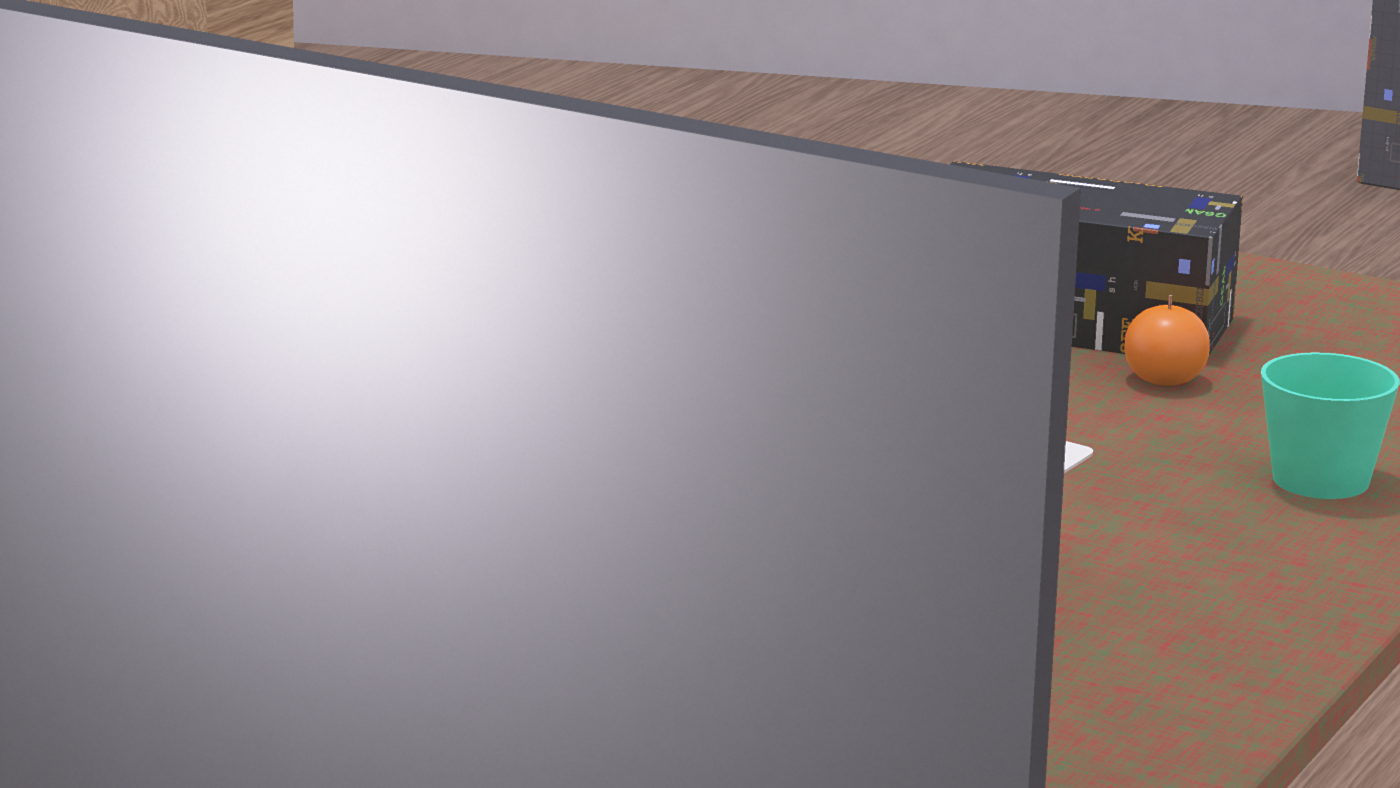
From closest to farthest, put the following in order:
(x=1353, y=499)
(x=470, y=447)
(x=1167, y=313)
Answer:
(x=470, y=447) < (x=1353, y=499) < (x=1167, y=313)

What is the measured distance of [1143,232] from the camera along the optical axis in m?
2.560

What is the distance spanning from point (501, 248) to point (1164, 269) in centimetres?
100.0

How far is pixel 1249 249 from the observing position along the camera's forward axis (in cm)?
481.8

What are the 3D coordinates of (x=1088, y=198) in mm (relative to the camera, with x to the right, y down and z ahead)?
(291, -147, 2625)

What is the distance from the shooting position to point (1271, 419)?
7.684ft

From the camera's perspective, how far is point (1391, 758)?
3.372 m

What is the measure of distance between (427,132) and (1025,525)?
345 mm

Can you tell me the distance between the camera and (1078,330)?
260.3cm

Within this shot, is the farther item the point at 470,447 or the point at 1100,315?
the point at 1100,315

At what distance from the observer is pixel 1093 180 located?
2.667 metres

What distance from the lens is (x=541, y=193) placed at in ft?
5.388

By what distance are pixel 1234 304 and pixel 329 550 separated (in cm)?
108.4

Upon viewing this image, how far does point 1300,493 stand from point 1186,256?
272 mm

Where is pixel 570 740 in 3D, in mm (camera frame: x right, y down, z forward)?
(-64, 172, 1734)

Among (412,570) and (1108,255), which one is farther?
(1108,255)

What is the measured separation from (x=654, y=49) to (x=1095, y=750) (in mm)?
3737

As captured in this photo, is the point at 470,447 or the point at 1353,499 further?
the point at 1353,499

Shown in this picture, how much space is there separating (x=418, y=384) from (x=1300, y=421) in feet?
2.650

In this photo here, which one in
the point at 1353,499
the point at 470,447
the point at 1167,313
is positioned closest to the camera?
the point at 470,447

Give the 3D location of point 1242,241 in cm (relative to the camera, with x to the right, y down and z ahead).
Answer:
(75.2, -21.1, 485.1)

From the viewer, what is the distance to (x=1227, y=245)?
102.56 inches

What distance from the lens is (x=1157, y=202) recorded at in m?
2.618
